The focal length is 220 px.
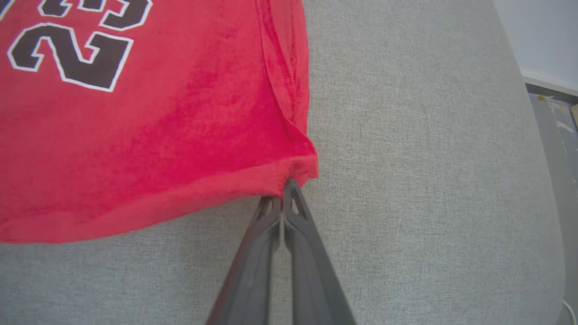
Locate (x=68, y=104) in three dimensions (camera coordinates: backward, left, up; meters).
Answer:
(-0.145, 0.154, 0.052)

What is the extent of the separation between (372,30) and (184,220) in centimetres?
23.2

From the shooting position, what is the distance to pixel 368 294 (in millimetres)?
158

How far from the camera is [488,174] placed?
0.194m

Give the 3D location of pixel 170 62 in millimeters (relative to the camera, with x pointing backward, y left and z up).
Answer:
(-162, 89, 87)

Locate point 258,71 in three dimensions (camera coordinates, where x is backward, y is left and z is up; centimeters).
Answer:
(-17.1, 2.5, 8.4)

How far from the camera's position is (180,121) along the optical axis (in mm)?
155

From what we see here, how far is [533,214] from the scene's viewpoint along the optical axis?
19.6cm

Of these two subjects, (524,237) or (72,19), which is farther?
(524,237)

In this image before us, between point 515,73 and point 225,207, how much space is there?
1.133 ft

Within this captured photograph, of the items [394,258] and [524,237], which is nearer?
[394,258]

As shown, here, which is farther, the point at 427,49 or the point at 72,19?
the point at 427,49

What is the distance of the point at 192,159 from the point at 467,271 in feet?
0.751

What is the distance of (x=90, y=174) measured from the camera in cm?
14.1

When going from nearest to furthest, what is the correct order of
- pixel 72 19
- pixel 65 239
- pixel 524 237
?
1. pixel 65 239
2. pixel 72 19
3. pixel 524 237

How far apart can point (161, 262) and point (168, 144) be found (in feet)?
0.257

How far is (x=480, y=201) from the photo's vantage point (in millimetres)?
186

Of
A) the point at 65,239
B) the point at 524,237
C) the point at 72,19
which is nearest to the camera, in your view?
the point at 65,239

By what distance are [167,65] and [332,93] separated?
0.419ft

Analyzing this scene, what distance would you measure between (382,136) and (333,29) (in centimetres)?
10.8

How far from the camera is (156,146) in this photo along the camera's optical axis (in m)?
0.150

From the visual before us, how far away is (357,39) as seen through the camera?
0.653 ft

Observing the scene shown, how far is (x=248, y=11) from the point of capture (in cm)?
18.1
